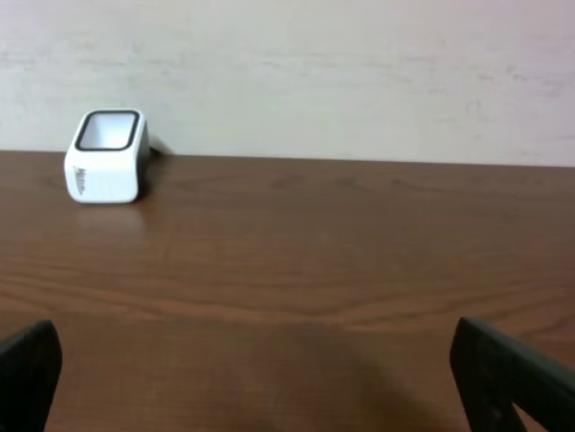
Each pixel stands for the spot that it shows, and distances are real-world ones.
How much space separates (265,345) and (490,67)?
466 millimetres

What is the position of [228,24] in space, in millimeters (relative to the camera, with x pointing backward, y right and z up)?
(-498, -78, 249)

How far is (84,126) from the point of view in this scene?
1.536 ft

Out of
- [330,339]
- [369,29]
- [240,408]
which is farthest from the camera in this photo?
[369,29]

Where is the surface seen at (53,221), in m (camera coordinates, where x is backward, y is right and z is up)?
(-0.426, -0.272, -0.006)

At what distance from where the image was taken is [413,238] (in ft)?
1.397

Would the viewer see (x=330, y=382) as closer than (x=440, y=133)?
Yes

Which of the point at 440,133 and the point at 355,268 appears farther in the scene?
the point at 440,133

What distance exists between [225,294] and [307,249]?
4.07 inches

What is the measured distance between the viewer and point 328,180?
536 millimetres

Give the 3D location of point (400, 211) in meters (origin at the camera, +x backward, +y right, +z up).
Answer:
(-0.471, 0.132, 0.005)

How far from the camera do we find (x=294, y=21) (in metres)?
0.498

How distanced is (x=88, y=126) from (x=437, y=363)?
459 mm

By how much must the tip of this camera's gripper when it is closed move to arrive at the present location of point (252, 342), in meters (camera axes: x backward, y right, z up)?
(-0.203, -0.018, -0.063)

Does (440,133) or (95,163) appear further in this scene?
(440,133)

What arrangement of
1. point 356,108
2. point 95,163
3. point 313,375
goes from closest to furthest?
1. point 313,375
2. point 95,163
3. point 356,108

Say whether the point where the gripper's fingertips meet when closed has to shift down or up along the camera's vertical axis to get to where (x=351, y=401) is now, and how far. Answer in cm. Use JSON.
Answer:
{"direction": "down", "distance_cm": 8.8}

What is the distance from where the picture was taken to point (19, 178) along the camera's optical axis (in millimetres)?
513

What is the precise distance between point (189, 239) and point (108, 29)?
31.9 cm

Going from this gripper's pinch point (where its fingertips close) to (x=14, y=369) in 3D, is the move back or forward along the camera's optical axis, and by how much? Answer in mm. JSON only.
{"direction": "back", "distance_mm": 23}

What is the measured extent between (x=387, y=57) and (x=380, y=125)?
0.092m

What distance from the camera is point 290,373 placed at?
0.277 meters

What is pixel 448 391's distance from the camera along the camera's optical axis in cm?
27.3

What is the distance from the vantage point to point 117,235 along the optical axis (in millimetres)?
409

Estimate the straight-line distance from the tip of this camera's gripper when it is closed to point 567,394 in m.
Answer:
0.061

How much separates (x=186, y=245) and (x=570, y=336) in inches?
13.36

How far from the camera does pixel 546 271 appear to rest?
38.8cm
